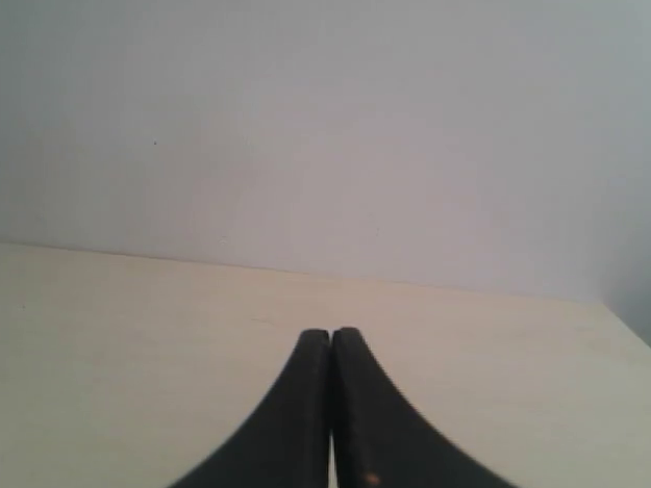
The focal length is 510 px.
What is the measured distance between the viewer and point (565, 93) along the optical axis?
618 mm

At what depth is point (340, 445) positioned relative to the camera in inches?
3.82

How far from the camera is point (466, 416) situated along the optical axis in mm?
478

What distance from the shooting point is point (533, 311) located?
2.293ft

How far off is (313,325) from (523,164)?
0.335m

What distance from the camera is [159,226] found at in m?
0.695

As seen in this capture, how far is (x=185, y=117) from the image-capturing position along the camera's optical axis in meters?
0.638

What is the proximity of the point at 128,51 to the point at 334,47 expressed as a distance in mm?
246

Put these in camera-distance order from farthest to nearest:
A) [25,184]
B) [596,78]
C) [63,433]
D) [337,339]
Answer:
1. [25,184]
2. [596,78]
3. [63,433]
4. [337,339]

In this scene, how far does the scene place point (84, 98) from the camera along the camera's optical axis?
2.068 feet

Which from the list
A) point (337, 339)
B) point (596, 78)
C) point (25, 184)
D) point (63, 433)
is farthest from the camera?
point (25, 184)

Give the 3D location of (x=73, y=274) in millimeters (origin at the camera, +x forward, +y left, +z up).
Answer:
(642, 312, -37)

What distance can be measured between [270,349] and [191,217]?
0.241m

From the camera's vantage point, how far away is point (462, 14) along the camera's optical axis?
58.3 cm

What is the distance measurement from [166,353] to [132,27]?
14.87 inches

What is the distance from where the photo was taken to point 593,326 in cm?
68.0

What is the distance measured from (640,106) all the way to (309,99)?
1.313 feet

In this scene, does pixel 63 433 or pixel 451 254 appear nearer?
pixel 63 433

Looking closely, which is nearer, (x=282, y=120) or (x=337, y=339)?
(x=337, y=339)

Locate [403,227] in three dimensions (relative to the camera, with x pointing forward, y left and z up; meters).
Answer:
(0.691, -0.105, 0.023)

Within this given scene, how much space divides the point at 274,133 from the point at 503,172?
0.973ft

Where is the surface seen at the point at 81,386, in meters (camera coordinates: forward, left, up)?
(0.456, 0.212, -0.124)

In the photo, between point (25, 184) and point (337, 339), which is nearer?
point (337, 339)
